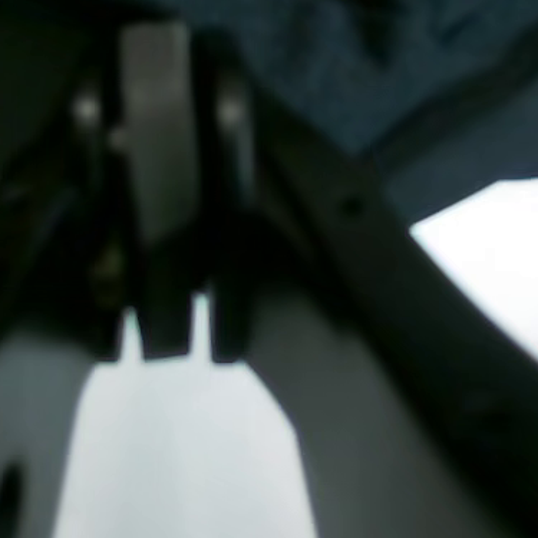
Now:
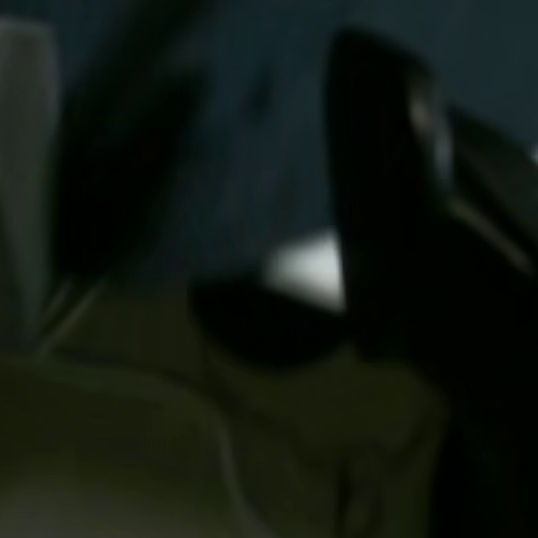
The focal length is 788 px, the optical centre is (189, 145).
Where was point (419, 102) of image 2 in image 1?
on the gripper
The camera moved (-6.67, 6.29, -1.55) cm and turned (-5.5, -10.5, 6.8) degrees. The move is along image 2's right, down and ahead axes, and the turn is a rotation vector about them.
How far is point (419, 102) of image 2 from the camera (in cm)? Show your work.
Match in image 1: it moves with the camera, so can't triangulate
Estimated depth ≈ 8.2 cm
